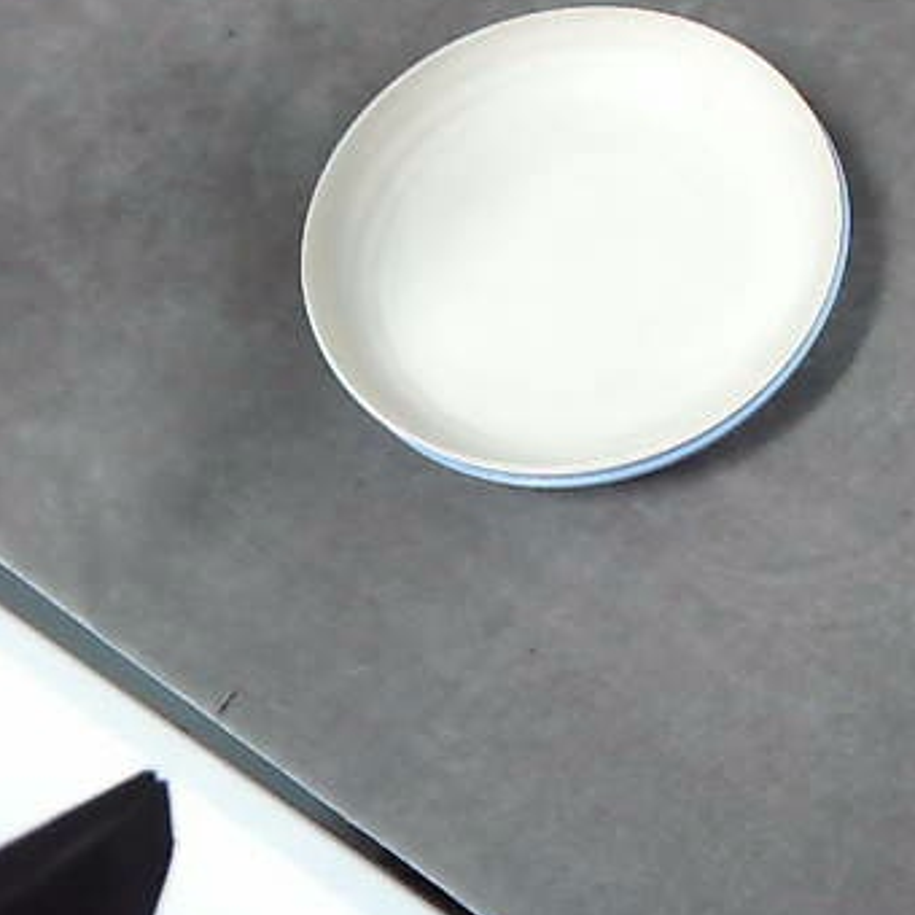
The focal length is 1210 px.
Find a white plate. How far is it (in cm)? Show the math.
Pixel: (574, 238)
Endpoints: (390, 430), (759, 60)
Apparent size = √((759 − 390)² + (430 − 60)²) = 523 px
True size ≈ 19.7 cm
Depth = focal length × true size ÷ apparent size = 1210 × 19.7 ÷ 523 = 45.6 cm
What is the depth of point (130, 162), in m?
0.549
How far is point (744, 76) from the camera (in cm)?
46.3
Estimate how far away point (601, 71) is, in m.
0.495
